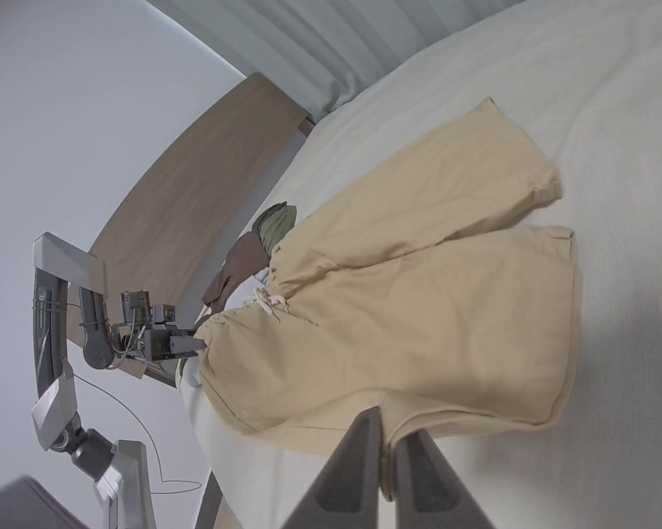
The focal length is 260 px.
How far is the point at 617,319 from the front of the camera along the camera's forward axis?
8.7 cm

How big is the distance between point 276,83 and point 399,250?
56.89 inches

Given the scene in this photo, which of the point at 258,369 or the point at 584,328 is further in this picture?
the point at 258,369

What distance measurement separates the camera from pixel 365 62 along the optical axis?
1056mm

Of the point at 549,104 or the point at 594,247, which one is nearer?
the point at 594,247

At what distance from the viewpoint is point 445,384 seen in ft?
0.453

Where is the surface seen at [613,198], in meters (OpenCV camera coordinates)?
(0.188, -0.049, 0.111)

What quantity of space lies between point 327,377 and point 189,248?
3.249 feet

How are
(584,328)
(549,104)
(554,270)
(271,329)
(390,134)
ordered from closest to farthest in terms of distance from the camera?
(584,328)
(554,270)
(549,104)
(271,329)
(390,134)

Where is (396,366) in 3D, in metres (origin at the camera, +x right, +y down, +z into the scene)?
(0.045, 0.074, 0.175)

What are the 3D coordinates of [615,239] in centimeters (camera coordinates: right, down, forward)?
(17.3, -1.8, 10.3)

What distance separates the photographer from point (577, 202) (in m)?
0.134

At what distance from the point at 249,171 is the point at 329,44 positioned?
2.310 ft

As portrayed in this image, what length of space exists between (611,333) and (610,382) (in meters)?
0.028

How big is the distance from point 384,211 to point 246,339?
0.243 m

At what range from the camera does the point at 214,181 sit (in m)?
1.118

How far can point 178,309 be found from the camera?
3.206 ft

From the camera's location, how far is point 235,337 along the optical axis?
353 millimetres

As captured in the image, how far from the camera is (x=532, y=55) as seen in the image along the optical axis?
281 mm

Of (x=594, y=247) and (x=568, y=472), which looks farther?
(x=594, y=247)

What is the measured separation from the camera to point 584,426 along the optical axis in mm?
78

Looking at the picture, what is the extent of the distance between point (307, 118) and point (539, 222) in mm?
1530

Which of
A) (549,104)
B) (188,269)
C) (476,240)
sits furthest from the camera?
(188,269)
